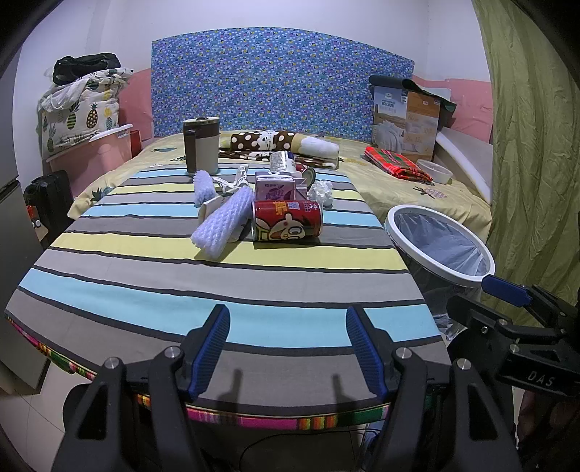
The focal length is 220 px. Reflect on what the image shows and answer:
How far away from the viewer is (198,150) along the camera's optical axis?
424 mm

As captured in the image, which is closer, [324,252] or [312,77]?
[324,252]

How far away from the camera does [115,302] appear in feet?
0.576

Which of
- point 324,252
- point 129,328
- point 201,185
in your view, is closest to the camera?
point 129,328

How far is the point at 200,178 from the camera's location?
0.386m

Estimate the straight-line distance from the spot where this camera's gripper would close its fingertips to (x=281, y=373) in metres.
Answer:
0.061

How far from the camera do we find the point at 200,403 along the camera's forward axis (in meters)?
0.121

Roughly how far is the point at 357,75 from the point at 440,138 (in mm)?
721

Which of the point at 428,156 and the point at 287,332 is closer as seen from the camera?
the point at 287,332

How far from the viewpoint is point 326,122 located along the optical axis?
139.0 cm

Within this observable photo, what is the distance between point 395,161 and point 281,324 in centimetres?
111.1

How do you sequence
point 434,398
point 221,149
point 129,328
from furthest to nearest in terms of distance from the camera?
point 221,149 > point 129,328 > point 434,398

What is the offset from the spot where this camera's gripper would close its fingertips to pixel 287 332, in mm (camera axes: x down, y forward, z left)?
(34, 50, 0)

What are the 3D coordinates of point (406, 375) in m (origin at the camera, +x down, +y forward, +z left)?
(0.043, 0.060, -0.041)

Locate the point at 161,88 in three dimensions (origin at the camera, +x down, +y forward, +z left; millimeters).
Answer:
(-1150, 1083, 891)

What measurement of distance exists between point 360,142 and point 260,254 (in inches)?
60.20

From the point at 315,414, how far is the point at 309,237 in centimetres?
22.1

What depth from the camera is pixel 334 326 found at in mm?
189

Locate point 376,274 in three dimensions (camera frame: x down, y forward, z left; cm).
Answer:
(2.8, 25.1, -10.6)

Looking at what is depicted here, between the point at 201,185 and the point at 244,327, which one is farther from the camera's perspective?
the point at 201,185

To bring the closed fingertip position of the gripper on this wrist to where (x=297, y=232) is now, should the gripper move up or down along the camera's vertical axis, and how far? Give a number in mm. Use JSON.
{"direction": "up", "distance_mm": 57}

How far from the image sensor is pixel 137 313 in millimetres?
172

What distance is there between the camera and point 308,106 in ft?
4.310

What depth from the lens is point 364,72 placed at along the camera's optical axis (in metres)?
1.147

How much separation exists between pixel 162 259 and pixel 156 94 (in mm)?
1624

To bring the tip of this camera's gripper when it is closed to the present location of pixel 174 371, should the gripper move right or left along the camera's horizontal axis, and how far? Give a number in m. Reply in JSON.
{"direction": "left", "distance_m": 0.040}

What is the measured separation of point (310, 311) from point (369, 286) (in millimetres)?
78
